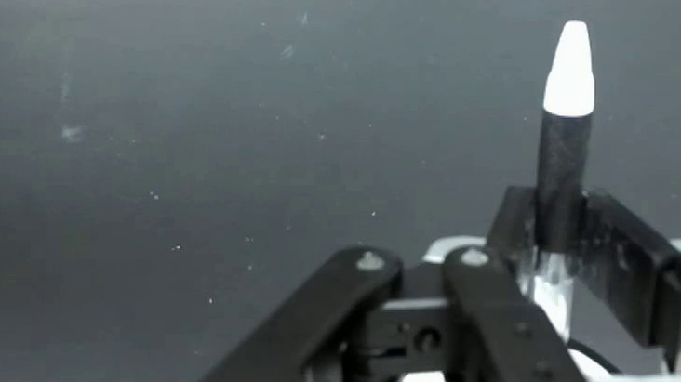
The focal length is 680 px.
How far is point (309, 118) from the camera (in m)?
0.38
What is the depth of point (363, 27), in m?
0.42
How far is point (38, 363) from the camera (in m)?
0.31
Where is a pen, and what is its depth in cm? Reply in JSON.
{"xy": [563, 152], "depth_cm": 15.1}
